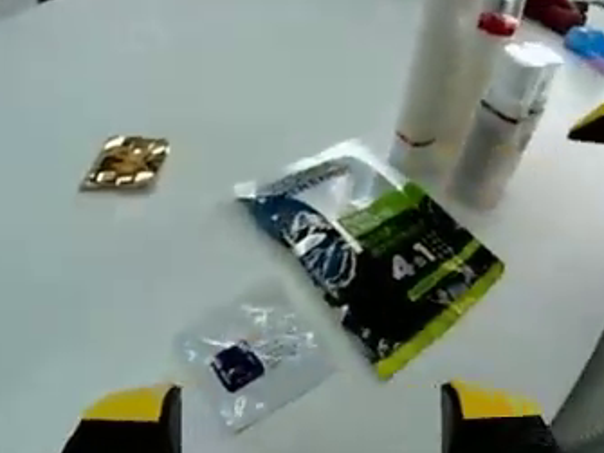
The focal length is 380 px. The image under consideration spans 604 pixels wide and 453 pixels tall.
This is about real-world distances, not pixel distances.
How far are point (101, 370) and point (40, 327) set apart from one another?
2.11 inches

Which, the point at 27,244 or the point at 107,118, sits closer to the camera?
the point at 27,244

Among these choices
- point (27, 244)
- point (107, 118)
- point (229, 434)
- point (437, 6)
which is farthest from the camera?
point (107, 118)

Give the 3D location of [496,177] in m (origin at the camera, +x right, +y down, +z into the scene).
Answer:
(0.140, -0.035, 0.249)

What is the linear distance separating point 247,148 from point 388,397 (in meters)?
0.211

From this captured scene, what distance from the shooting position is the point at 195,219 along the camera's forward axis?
0.814 feet

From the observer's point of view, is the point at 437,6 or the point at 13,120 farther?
the point at 13,120

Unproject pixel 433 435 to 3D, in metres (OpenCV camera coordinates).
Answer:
(0.067, 0.106, 0.165)

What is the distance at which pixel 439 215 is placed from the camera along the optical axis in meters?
0.257

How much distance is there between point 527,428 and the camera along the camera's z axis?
7.3 cm

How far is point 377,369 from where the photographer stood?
187mm

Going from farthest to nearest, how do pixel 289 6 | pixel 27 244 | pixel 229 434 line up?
pixel 289 6 > pixel 27 244 > pixel 229 434

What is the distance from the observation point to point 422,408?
0.175 m

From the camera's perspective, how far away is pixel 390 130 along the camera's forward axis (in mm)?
328

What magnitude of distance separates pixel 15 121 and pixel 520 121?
47.3 cm

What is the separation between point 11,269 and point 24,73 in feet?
1.207

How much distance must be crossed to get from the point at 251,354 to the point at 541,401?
0.171 m

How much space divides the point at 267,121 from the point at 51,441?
0.290 meters

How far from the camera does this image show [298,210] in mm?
252

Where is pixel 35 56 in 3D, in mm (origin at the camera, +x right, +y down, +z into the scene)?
(-410, -261, 438)

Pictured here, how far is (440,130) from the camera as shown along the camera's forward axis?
25.6cm

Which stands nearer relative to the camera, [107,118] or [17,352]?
[17,352]

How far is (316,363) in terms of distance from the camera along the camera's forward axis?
18.9 cm
